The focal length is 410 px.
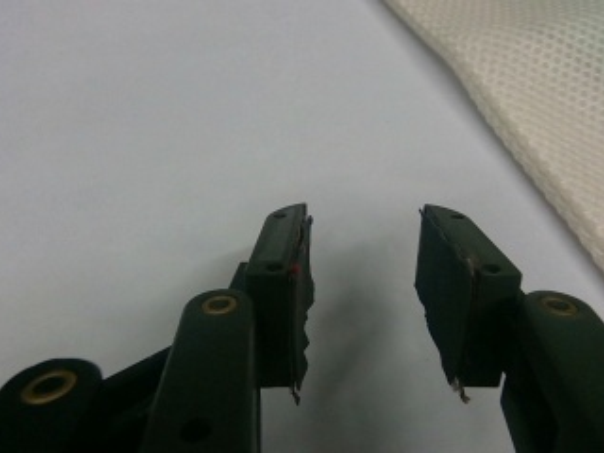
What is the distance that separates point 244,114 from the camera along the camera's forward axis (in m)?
0.174

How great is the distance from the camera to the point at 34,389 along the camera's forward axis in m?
0.060

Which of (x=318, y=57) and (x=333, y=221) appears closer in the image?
(x=333, y=221)

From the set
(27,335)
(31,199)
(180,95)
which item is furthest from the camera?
(180,95)

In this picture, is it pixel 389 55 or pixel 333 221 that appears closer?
pixel 333 221

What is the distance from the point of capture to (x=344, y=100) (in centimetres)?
17.5

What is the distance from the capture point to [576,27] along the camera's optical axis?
0.175m

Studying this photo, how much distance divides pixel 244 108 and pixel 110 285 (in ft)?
0.288

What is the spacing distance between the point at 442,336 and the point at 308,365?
0.051 metres

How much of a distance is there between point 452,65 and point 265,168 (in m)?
0.094

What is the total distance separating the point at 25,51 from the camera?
19.8cm

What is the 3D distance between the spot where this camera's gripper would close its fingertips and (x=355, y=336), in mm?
31

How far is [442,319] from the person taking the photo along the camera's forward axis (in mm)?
86

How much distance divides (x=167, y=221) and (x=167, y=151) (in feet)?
0.106

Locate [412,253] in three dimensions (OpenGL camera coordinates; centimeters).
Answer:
(3.8, -0.9, -14.0)

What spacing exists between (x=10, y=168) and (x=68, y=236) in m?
0.043

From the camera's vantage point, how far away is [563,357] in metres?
0.058

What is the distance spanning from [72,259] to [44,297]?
1.5 cm

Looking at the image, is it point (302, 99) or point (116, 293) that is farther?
point (302, 99)

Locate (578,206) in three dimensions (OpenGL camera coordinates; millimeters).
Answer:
(101, 7, -143)

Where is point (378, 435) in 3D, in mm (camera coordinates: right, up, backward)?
(22, -59, -114)

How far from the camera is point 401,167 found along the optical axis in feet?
0.516

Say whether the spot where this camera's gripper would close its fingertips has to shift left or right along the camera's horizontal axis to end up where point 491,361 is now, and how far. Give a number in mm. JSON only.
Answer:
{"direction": "right", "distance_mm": 20}

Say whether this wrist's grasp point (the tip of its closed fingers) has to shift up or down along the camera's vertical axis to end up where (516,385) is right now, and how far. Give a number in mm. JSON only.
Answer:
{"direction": "down", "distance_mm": 20}

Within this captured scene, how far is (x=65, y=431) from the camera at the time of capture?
0.054 m

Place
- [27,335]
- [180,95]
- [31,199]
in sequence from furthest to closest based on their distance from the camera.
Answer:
[180,95], [31,199], [27,335]

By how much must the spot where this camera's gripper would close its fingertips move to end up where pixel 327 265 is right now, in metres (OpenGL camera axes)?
(-0.008, -0.006, -0.026)
